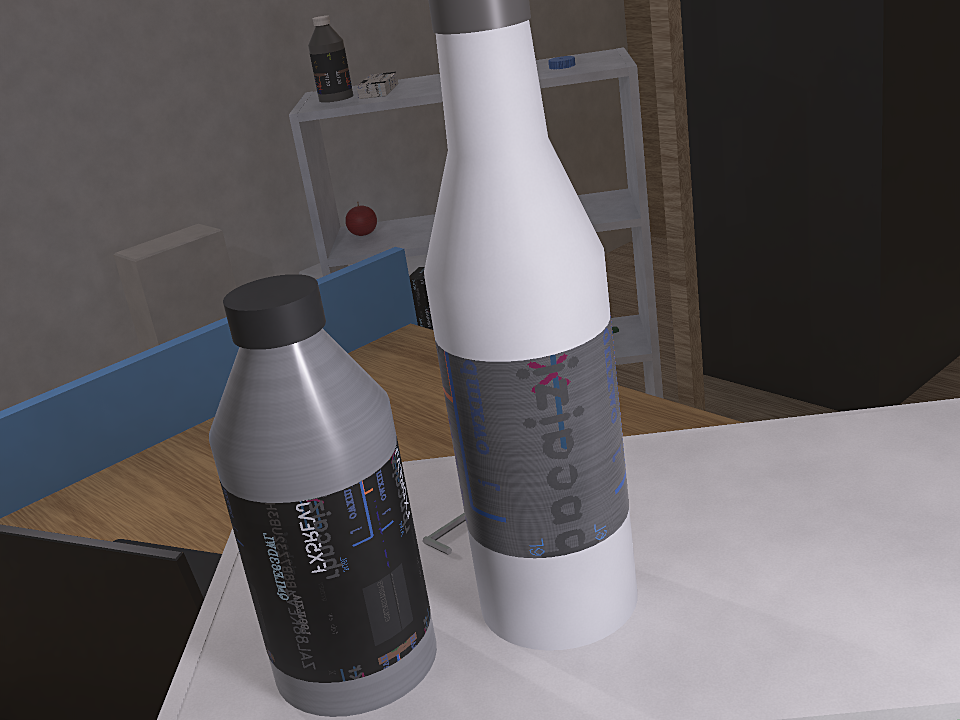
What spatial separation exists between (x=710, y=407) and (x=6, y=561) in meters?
2.567

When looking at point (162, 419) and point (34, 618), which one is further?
point (162, 419)

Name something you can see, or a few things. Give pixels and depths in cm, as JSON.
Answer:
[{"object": "hex key", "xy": [441, 533], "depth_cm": 47.1}]

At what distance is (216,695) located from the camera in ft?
1.308

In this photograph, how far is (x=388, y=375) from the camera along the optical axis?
4.647ft

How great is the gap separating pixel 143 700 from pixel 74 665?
0.191 feet

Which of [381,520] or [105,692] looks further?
[105,692]

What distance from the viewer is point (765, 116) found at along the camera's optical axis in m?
2.815

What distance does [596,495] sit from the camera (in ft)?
1.230

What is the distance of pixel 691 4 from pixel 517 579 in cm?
270.8

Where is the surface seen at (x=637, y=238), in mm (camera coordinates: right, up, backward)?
(309, 238, -2166)

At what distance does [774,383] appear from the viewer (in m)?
3.128

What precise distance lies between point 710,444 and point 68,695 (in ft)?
1.851

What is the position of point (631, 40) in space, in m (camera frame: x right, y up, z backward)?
(0.577, 1.217, -4.205)

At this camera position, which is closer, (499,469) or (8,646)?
(499,469)

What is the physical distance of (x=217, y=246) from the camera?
254.5 cm

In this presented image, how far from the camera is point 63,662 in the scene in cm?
80.2

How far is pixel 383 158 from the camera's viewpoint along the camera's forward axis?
3.514 m
